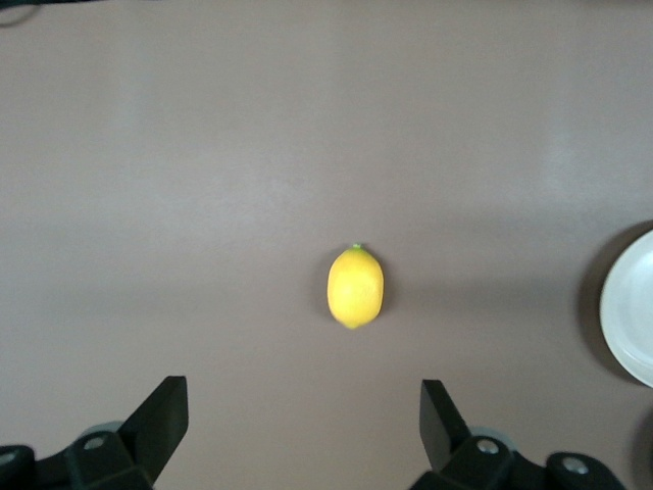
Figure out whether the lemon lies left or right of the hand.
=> right
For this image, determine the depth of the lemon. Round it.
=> 42 cm
